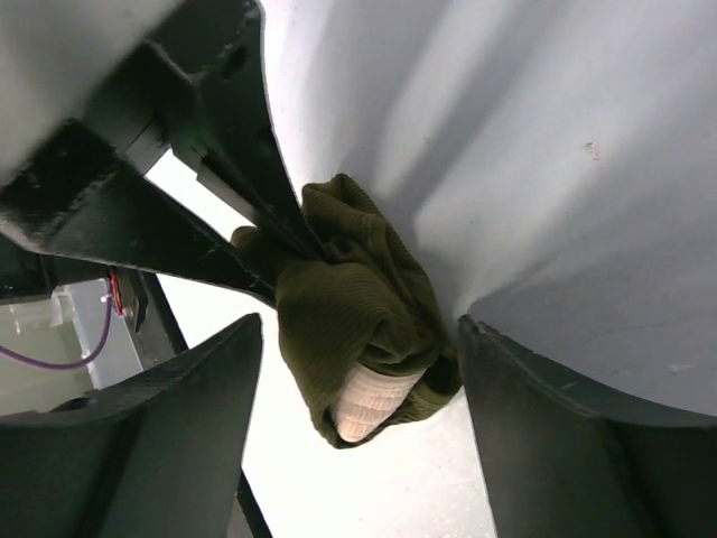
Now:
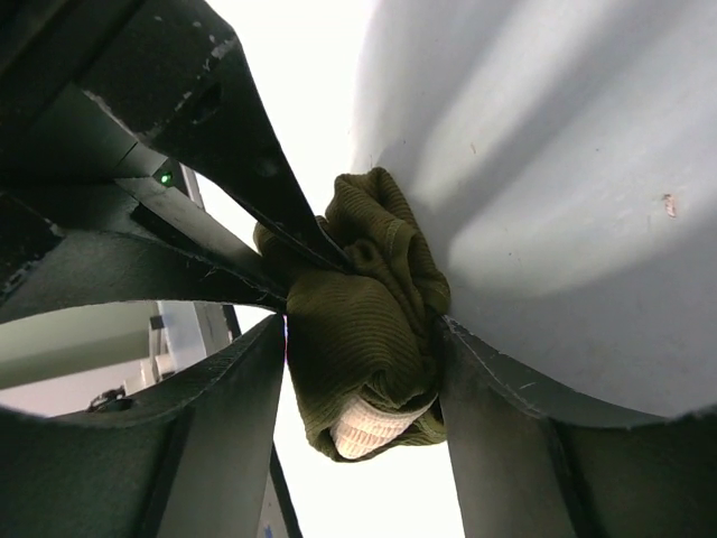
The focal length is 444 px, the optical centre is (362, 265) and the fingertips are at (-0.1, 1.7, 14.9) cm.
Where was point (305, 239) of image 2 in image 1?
[291, 225]
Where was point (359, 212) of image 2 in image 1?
[330, 213]
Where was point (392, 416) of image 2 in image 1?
[393, 381]
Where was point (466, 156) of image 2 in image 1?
[417, 146]
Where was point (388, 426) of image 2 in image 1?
[388, 396]
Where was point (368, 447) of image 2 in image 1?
[370, 425]
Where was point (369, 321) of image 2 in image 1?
[362, 287]
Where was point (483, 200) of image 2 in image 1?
[437, 179]
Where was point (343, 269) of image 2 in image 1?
[324, 260]
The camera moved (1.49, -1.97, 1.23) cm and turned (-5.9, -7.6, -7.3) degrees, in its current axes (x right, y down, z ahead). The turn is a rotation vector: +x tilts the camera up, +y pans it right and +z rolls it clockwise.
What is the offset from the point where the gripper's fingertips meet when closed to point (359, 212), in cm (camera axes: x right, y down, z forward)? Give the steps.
Match in image 1: (330, 213)
Lens distortion: small
Corrected for the turn = (330, 213) rotated by (5.9, 7.6, 7.3) degrees = (399, 166)
Shift in y = 166 − 212 = -46 px
Pixels from centre = 166 − 265 = -99 px
Depth = (focal length × move down − pixels from centre × move ahead) / shift = (444 × (-1.97) − (-99) × 1.23) / (-46) = (-874.68 − (-121.77)) / (-46) = -752.91 / (-46) = 16.4 cm
Right of the camera = (x − centre x) × depth / focal length = (359 − 362) × 16.4 / 444 = -0.1 cm
Down from the camera = (y − centre y) × depth / focal length = (212 − 265) × 16.4 / 444 = -2.0 cm
Offset = (right, down, depth) − fingertips = (-0.1, -2.0, 16.4) − (-0.1, 1.7, 14.9) = (0.0, -3.7, 1.5) cm
Is that point where the fingertips would close? no
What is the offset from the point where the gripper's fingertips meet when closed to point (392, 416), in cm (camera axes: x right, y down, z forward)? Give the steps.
Match in image 1: (393, 381)
Lens distortion: small
Corrected for the turn = (393, 381) rotated by (5.9, 7.6, 7.3) degrees = (439, 341)
Shift in y = 341 − 416 = -75 px
Pixels from centre = 341 − 265 = 76 px
Depth = (focal length × move down − pixels from centre × move ahead) / shift = (444 × (-1.97) − 76 × 1.23) / (-75) = (-874.68 − 93.48) / (-75) = -968.16 / (-75) = 12.9 cm
Right of the camera = (x − centre x) × depth / focal length = (392 − 362) × 12.9 / 444 = 0.9 cm
Down from the camera = (y − centre y) × depth / focal length = (416 − 265) × 12.9 / 444 = 4.4 cm
Offset = (right, down, depth) − fingertips = (0.9, 4.4, 12.9) − (-0.1, 1.7, 14.9) = (1.0, 2.7, -2.0) cm
Is that point where the fingertips would close? maybe
